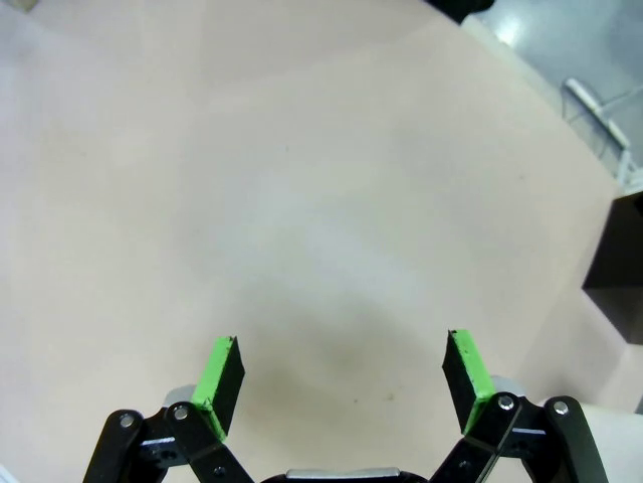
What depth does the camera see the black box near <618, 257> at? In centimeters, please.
Approx. 25.4 centimeters.
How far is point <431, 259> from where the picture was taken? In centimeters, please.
Approx. 26.6 centimeters.
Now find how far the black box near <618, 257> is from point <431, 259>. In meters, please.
Approx. 0.188 meters.
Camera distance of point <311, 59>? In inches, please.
Approx. 10.6 inches.
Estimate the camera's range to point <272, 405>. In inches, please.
Approx. 9.5 inches.
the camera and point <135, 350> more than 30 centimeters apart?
Nope.
